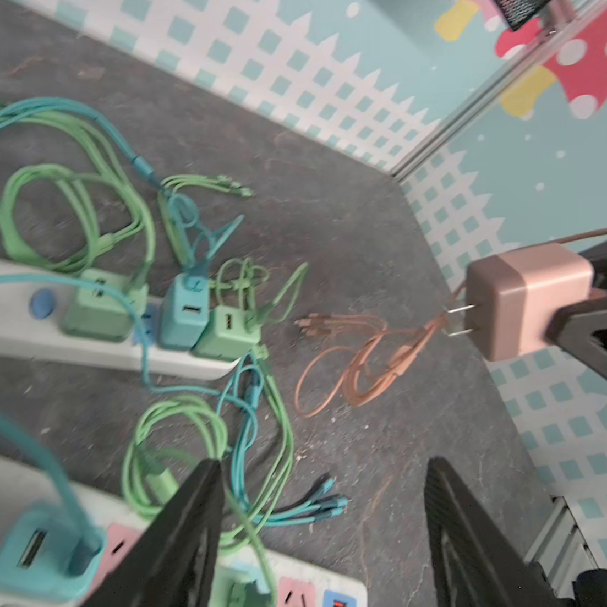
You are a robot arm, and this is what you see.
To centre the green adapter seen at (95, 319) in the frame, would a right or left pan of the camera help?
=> Left
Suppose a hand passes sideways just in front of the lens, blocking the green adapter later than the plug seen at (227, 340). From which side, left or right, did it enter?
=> Right
